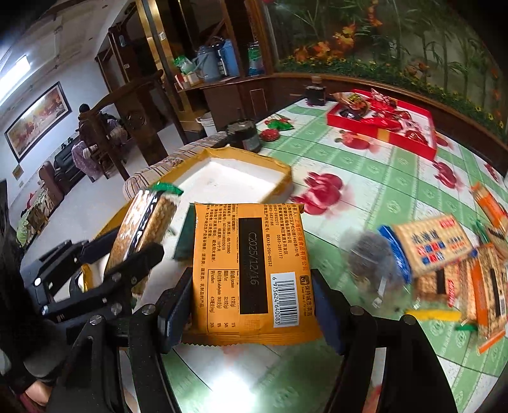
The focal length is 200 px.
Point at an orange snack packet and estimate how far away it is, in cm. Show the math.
Pixel: (251, 270)
Edges: (192, 274), (310, 274)
Apparent span = 310 - 192 = 118 px
Actual span ~ 6.7 cm
Depth = focal length * actual span / apparent span = 200 * 6.7 / 118 = 11.4 cm
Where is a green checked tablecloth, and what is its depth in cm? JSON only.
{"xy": [365, 165], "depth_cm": 27.3}
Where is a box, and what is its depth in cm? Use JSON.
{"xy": [241, 172], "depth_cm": 30.8}
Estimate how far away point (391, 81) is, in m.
0.69
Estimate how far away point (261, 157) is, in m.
0.26
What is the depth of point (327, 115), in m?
0.37
